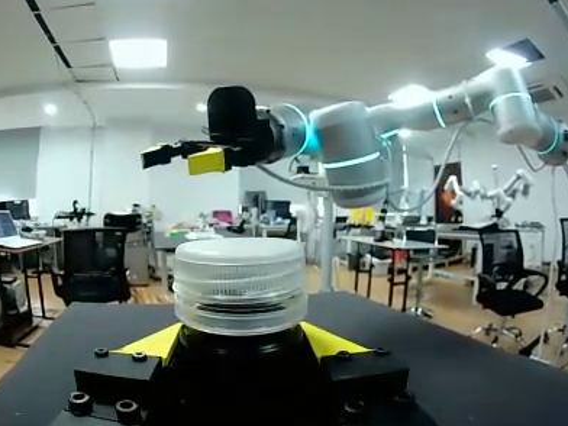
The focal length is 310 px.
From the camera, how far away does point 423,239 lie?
2.981m

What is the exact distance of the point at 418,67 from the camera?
9.364 ft

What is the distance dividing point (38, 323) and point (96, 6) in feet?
8.230

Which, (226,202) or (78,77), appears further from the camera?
(226,202)

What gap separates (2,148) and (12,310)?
343.8 cm

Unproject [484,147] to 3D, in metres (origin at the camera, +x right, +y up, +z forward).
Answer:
(3.832, 1.164, 4.786)

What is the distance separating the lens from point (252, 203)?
185.78 inches

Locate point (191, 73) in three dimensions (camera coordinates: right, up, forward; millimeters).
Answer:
(-940, 1501, 2932)

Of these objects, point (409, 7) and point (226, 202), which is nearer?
point (409, 7)

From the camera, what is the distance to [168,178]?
13.716 feet

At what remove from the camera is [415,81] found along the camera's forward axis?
323.0cm

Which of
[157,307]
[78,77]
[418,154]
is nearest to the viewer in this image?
[157,307]

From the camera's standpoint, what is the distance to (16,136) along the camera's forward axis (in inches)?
133.08

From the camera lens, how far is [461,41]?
2.205 metres

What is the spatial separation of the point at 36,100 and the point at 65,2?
79.38 inches

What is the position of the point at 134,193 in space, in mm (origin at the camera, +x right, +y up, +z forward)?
(-2123, 275, 4002)

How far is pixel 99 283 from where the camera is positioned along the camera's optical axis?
1.837 metres

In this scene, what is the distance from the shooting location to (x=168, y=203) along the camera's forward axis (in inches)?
164.29

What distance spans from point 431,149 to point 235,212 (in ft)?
12.284

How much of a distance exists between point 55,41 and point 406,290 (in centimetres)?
378.1

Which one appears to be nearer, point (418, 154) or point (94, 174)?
point (94, 174)

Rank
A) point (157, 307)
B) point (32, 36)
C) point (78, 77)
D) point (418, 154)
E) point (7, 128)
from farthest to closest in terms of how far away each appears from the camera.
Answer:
point (418, 154), point (7, 128), point (78, 77), point (32, 36), point (157, 307)

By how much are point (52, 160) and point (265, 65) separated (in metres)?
3.465
